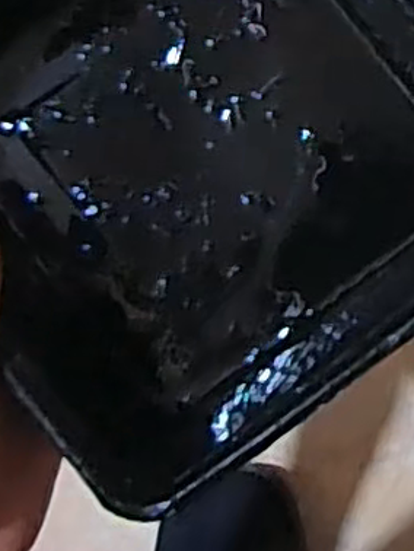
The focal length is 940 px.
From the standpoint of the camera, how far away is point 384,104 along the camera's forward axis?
1.243ft

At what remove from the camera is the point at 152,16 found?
1.269 feet

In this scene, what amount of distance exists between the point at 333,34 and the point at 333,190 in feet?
0.21

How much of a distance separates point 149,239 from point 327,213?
75 millimetres

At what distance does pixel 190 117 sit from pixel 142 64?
30mm

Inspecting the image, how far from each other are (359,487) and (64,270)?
351mm

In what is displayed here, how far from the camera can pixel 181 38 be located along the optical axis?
387 mm

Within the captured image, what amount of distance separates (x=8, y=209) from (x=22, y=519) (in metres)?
0.12

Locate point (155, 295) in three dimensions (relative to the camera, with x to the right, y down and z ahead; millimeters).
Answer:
(-21, 8, 396)

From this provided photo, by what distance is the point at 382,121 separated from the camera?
381 mm

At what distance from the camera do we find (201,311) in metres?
0.40

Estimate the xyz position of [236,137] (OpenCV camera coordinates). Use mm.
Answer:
(12, -58, 389)

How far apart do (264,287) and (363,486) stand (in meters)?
0.32

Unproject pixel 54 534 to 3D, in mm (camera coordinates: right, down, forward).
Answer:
(-108, 181, 710)

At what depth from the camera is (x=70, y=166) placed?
1.301 ft

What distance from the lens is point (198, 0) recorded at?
15.10 inches

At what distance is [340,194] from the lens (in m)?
0.39

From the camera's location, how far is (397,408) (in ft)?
2.17
